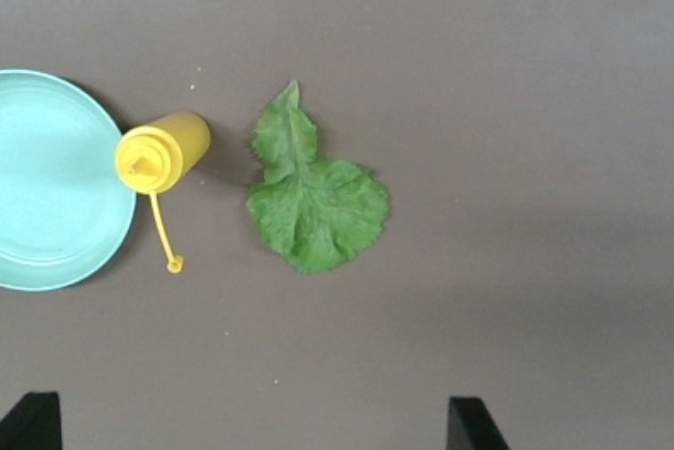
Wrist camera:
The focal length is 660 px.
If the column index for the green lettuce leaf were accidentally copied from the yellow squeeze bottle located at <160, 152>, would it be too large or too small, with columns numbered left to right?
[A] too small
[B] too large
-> A
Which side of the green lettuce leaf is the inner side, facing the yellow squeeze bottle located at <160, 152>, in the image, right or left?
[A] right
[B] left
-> B
